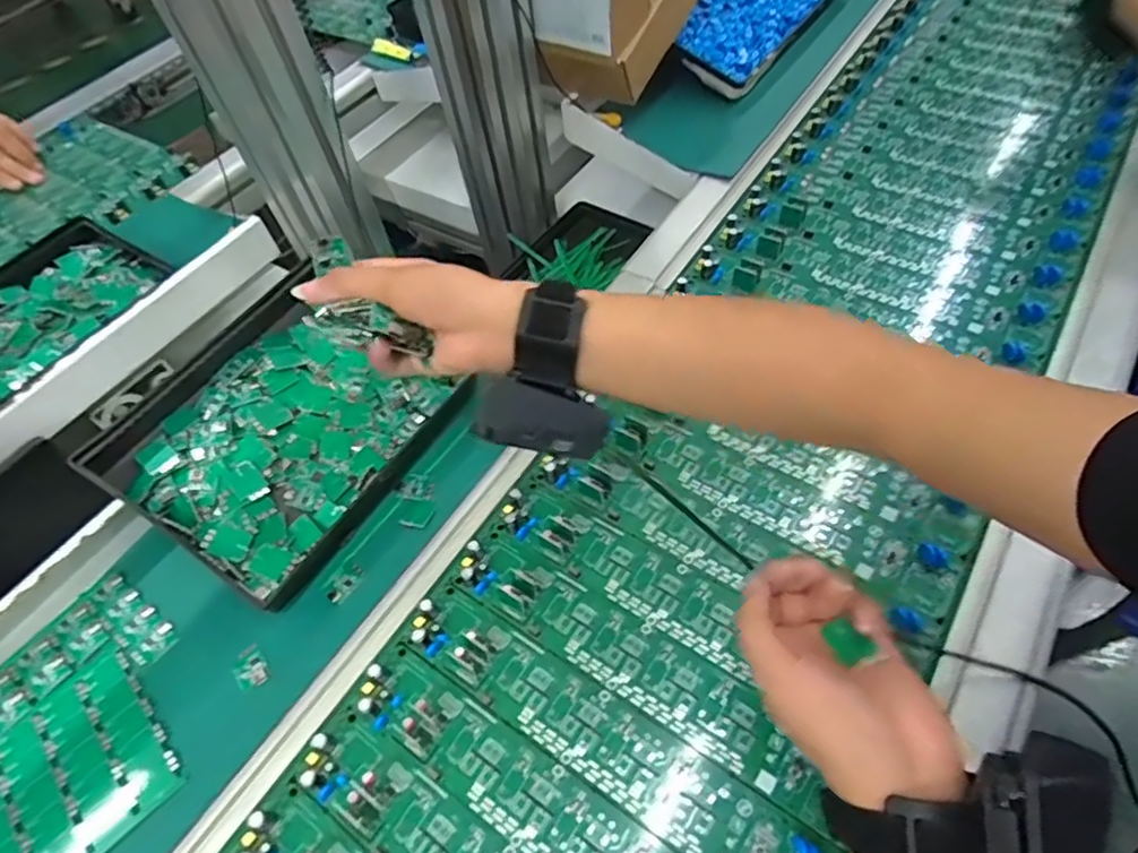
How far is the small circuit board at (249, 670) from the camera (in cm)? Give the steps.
Opposite edges: (242, 651), (260, 686)
True span ≈ 2.5 cm
Apparent span = √((260 − 242)² + (686 − 651)²) = 39 px
Focal length ≈ 660 px
Distance = focal length × true span ÷ apparent span = 660 × 2.5 ÷ 39 = 42.3 cm
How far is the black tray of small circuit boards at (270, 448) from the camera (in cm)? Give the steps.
Opposite edges: (453, 385), (267, 610)
True span ≈ 21.5 cm
Apparent span = √((453 − 267)² + (610 − 385)²) = 292 px
Distance = focal length × true span ÷ apparent span = 660 × 21.5 ÷ 292 = 48.6 cm
